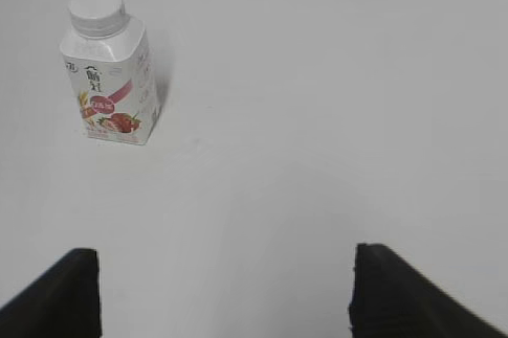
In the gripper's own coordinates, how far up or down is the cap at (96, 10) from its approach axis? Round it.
Up 3 cm.
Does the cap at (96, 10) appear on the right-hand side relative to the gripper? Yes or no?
No.
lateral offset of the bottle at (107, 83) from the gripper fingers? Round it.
Left 8 cm.
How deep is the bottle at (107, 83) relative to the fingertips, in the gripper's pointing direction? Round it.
28 cm.
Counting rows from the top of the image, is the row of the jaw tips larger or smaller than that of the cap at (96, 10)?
Larger.
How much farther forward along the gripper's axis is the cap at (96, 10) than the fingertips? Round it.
28 cm.
